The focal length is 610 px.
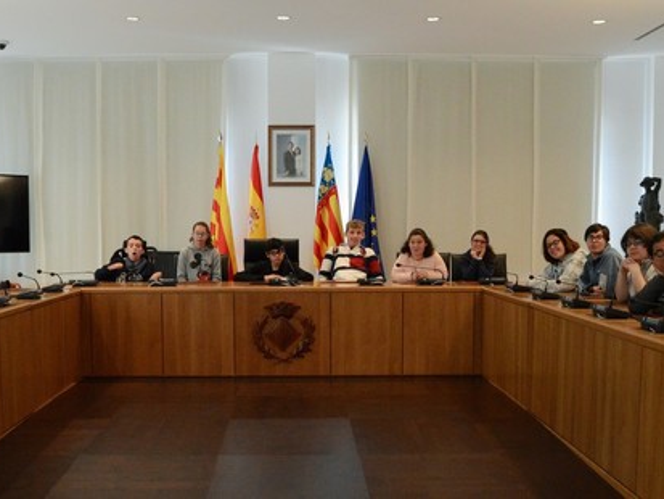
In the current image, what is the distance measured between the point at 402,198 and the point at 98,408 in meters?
4.46

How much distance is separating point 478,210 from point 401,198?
945 mm

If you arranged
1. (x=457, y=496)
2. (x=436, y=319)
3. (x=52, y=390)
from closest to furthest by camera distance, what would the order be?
(x=457, y=496) → (x=52, y=390) → (x=436, y=319)

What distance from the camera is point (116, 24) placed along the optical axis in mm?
5698

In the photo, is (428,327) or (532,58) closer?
(428,327)

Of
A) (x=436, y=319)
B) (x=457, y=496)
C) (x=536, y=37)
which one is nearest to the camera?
(x=457, y=496)

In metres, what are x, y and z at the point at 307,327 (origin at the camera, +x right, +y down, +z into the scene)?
(-0.19, 0.60, 4.68)

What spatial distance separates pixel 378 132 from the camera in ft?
23.6

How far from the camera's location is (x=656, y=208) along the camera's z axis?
6.86 metres

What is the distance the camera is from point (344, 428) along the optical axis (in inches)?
139

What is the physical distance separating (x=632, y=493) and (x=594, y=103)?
5.79m

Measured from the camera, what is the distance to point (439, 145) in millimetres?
7293

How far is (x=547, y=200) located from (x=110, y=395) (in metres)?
5.52

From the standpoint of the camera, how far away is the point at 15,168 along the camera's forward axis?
688 centimetres

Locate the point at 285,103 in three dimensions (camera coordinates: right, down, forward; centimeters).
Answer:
(-55, -168, 698)

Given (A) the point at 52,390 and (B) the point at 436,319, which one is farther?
(B) the point at 436,319

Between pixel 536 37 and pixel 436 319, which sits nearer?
pixel 436 319

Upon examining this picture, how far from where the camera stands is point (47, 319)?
3.93m

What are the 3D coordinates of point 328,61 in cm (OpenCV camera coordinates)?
(-5, -222, 718)

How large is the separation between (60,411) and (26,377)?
1.08 feet

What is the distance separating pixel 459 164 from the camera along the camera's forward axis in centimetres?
733

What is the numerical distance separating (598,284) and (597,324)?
148cm

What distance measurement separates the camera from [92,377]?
15.0ft
